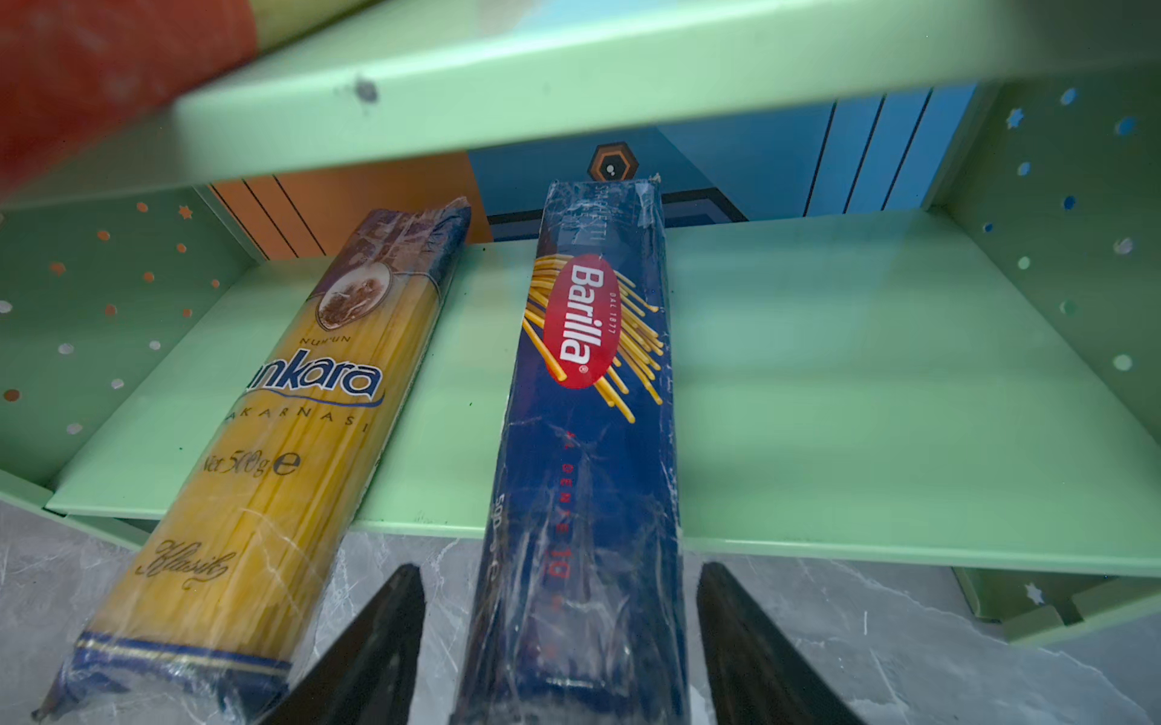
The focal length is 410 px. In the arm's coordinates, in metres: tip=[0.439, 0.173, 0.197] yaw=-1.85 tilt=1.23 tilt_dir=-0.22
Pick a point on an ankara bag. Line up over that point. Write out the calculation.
Ankara bag: pixel (300, 440)
Going straight down, the gripper lands at: (571, 600)
Gap right in the picture ≈ -0.116 m
Gap up in the picture ≈ 0.066 m
Picture right, in the arm's axes = (cos(yaw), sin(yaw)) = (cos(-1.85), sin(-1.85)) = (-0.276, -0.961)
Picture up, in the arm's axes = (-sin(yaw), cos(yaw)) = (0.961, -0.276)
Move = gap right × picture right + gap up × picture up = -0.116 × (-0.276, -0.961) + 0.066 × (0.961, -0.276) = (0.095, 0.093) m
New position = tip + move = (0.439, 0.173) + (0.095, 0.093) = (0.534, 0.266) m
Length of the move = √(0.095² + 0.093²) = 0.133 m
Lined up to begin with (within 0.02 m)? 0.133 ≥ 0.02, so no
